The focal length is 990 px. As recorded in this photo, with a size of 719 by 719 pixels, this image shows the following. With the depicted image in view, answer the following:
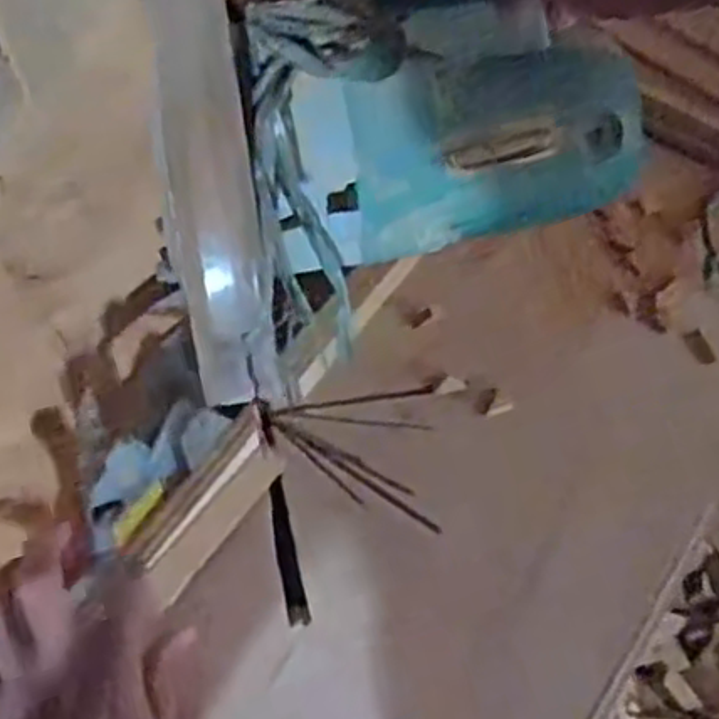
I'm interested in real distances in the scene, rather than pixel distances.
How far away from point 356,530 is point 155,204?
0.42 metres

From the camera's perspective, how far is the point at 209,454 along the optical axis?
0.66 m

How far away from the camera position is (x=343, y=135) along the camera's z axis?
0.46 m

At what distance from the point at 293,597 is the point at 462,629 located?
0.377 ft

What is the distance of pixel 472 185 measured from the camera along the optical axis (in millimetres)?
479

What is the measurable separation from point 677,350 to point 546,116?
33.9cm

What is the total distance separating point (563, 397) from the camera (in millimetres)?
733

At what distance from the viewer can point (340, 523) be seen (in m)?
0.68

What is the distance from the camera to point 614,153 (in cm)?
48.8

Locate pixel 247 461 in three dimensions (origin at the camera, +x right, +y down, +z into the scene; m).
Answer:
(-0.077, 0.070, 0.690)

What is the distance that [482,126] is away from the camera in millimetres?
466

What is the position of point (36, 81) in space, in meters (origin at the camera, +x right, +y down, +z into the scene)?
(-0.279, -0.241, 0.848)

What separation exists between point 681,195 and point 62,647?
568 mm

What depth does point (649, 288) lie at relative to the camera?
2.495 feet

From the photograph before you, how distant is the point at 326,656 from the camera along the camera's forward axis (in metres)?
0.65

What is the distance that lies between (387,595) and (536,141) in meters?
0.33

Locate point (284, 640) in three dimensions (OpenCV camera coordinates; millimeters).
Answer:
(-48, 181, 648)

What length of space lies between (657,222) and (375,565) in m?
0.36
